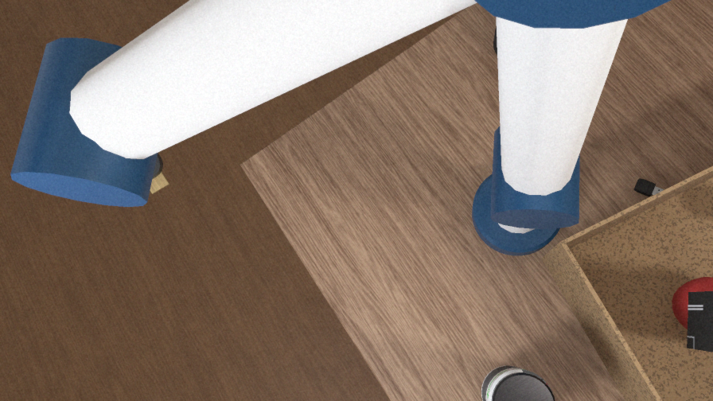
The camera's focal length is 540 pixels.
The camera's distance to the plug @ [646, 188] comes out to 0.696 meters.
Point [120, 52] appears at a camera distance of 0.321 meters.
From the plug @ [646, 188] to point [120, 52] it is 0.641 meters.
Point [78, 107] has a depth from the camera of 0.335 meters.
The segment joining point [633, 394] and point [517, 70] has a length of 0.467 meters.
